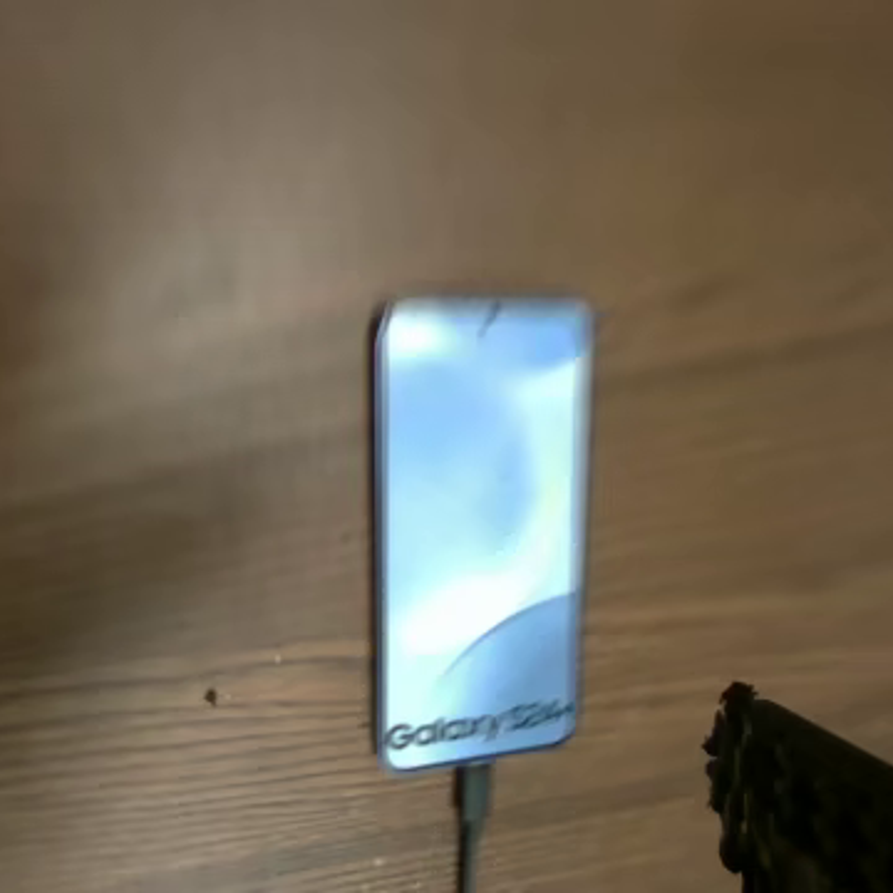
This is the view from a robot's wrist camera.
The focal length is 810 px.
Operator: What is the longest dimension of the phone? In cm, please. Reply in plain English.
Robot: Measured along its longest side, the phone is about 15.8 centimeters.
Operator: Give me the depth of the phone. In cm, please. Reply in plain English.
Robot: From where the picture was taken, the phone is about 26.3 centimeters away.
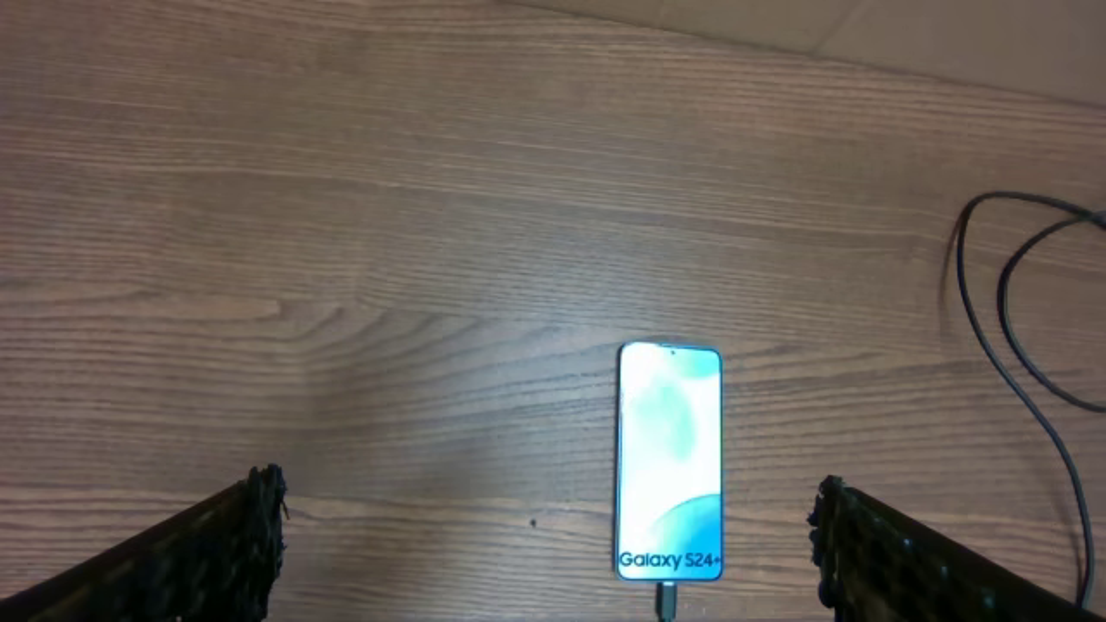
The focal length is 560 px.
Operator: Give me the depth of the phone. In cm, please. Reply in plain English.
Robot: From where the picture was taken, the phone is about 39.4 centimeters away.
